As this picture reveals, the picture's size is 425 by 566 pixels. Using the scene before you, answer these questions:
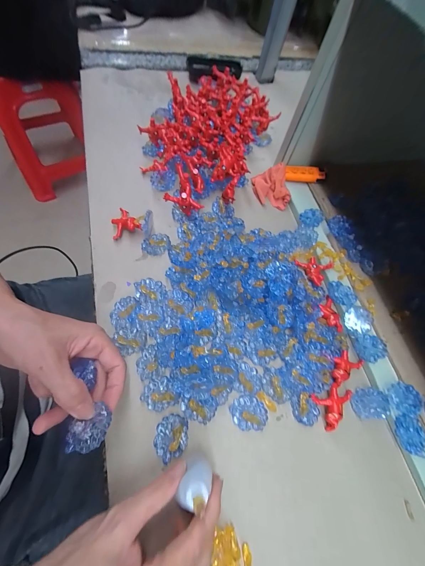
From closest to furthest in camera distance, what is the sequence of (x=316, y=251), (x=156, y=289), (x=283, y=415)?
(x=283, y=415) → (x=156, y=289) → (x=316, y=251)

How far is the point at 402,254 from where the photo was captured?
337 millimetres

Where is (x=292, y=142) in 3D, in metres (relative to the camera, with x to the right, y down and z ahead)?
(0.119, -0.208, 0.367)

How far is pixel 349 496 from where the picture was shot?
0.246 metres

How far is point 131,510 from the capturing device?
17.8cm

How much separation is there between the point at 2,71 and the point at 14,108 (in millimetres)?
119

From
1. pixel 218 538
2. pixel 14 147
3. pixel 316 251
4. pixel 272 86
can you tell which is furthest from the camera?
pixel 14 147

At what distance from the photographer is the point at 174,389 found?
0.838 feet

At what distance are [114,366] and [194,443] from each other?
0.354 feet

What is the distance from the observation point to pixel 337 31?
0.827 ft

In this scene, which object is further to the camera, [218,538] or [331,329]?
[331,329]

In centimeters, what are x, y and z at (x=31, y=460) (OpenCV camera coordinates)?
(-22.6, 22.3, 31.1)

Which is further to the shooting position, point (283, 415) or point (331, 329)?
point (331, 329)

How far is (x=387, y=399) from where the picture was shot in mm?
266

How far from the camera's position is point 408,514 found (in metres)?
0.238

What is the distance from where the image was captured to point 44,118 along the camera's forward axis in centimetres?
117.6

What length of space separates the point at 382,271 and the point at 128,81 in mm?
562

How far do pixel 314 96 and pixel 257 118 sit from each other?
0.133 metres

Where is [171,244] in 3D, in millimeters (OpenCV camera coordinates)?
(-55, -51, 328)

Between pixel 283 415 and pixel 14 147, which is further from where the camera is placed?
pixel 14 147

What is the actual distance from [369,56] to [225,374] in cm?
38.3

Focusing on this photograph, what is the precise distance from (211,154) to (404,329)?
352mm

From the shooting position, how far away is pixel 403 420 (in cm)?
25.9
